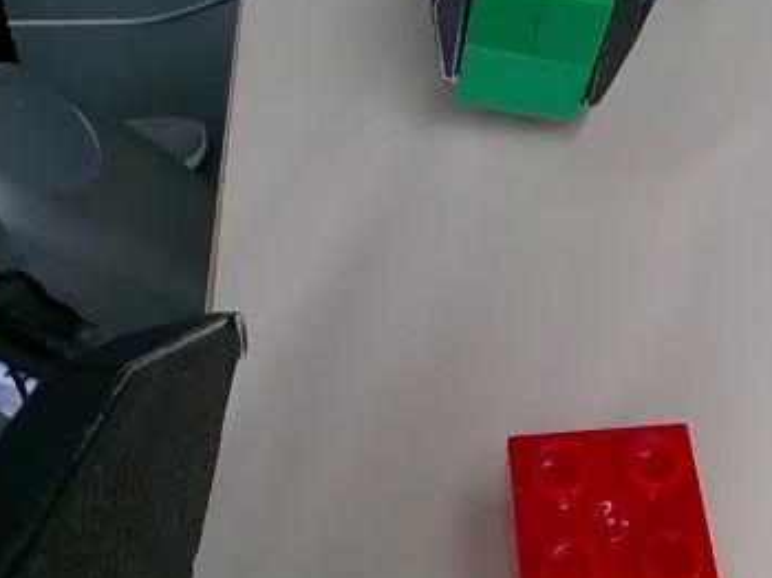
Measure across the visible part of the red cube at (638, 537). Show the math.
Actual size: about 3.0 cm
Edges: (515, 547), (707, 533)
Size in pixels = sqrt((707 - 515)^2 + (547 - 533)^2) = 193 px
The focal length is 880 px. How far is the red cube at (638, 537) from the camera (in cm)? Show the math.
Depth = focal length * actual size / size in pixels = 880 * 3.0 / 193 = 13.7 cm
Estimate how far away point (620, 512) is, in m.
0.138
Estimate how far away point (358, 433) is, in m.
0.179
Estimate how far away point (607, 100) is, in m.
0.228
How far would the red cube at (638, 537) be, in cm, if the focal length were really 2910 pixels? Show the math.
Depth = focal length * actual size / size in pixels = 2910 * 3.0 / 193 = 45.2 cm
